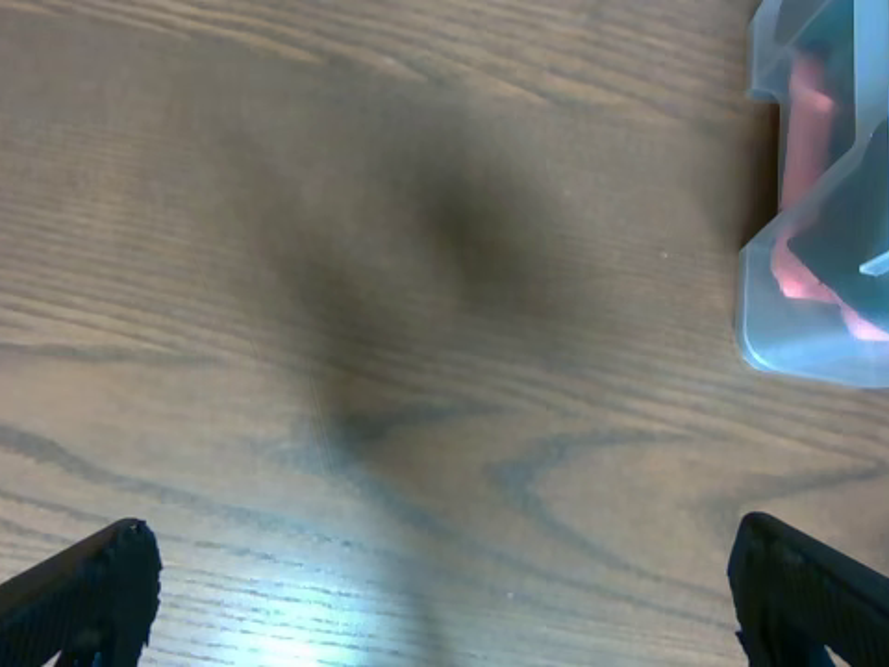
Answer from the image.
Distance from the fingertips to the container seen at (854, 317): 230 mm.
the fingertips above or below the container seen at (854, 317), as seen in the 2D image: Below.
